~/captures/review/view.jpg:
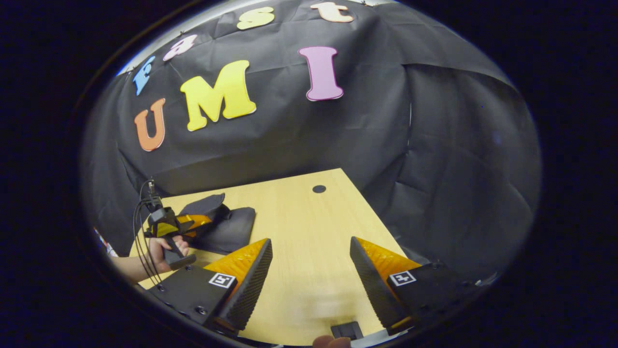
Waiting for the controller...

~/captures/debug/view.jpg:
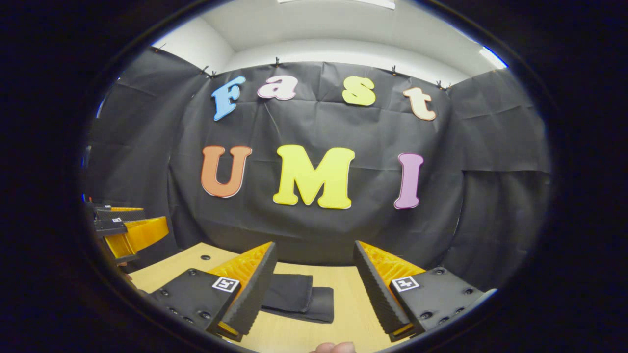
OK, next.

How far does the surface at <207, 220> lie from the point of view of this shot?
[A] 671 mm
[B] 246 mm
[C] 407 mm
[A]
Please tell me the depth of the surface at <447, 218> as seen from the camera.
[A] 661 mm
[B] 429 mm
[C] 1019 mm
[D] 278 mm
[A]
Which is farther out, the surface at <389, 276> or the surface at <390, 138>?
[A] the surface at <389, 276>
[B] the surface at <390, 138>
[B]
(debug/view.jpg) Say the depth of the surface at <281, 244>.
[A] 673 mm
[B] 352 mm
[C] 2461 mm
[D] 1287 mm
[A]
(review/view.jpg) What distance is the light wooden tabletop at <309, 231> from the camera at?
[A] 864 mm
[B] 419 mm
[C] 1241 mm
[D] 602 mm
[B]
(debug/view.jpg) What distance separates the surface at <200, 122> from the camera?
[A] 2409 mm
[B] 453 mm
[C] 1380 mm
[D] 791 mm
[D]
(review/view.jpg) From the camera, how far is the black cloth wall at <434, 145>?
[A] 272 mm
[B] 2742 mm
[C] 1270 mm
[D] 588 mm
[D]
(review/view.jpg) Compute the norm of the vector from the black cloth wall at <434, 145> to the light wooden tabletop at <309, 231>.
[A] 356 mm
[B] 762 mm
[B]
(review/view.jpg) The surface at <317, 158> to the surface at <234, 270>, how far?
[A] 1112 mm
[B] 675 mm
[B]
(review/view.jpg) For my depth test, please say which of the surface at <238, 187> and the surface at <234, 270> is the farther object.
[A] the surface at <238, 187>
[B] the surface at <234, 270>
[A]
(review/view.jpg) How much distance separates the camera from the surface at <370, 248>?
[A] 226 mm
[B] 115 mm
[B]
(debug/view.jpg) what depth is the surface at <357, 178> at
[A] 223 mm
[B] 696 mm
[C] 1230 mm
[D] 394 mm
[B]
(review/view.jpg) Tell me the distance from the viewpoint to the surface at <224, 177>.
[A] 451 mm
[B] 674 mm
[B]
